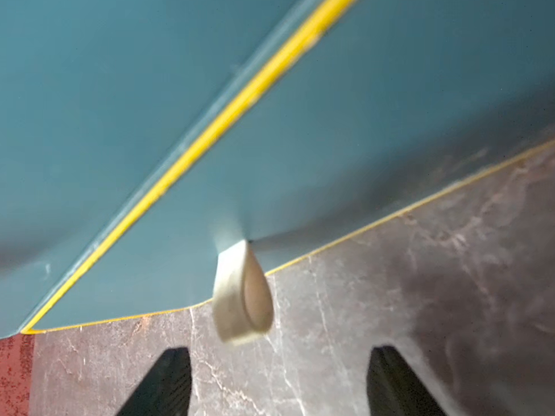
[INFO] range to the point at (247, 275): 10.6cm
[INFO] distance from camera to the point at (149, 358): 24.8cm
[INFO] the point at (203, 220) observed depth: 9.3cm
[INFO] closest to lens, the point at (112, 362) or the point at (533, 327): The point at (533, 327)
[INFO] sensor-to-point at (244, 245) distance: 11.1cm
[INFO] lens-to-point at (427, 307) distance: 10.7cm
